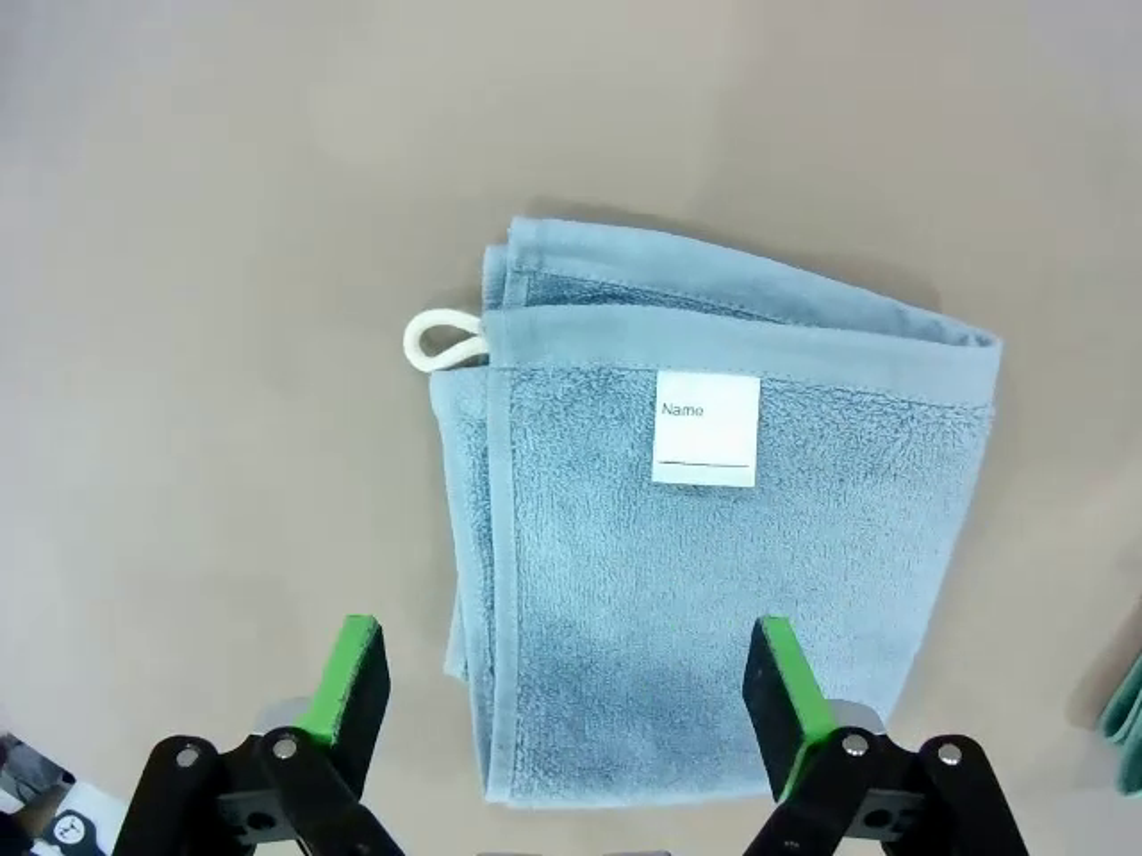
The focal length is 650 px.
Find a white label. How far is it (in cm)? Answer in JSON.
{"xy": [703, 411], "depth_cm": 19.3}
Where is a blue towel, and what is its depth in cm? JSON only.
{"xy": [612, 592], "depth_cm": 21.9}
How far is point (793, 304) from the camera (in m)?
0.19
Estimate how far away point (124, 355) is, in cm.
22.9
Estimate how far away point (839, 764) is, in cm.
7.9
